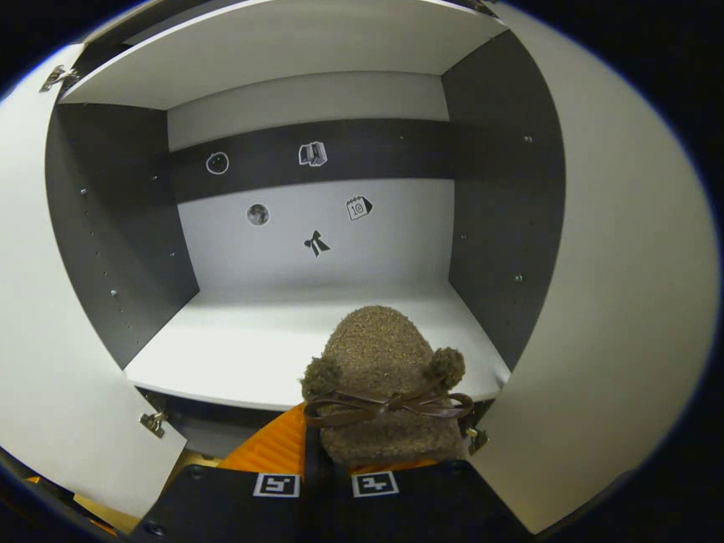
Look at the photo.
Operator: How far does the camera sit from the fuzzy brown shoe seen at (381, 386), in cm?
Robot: The fuzzy brown shoe seen at (381, 386) sits about 10.6 cm away.
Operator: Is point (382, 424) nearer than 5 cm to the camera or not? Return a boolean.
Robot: False
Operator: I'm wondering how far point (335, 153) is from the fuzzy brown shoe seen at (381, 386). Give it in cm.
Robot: My estimate is 39.4 cm.
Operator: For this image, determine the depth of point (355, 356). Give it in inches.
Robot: Maybe 5.2 in.
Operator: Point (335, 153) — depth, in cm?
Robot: Point (335, 153) sits about 38.9 cm away.
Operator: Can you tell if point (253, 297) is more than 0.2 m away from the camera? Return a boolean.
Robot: True
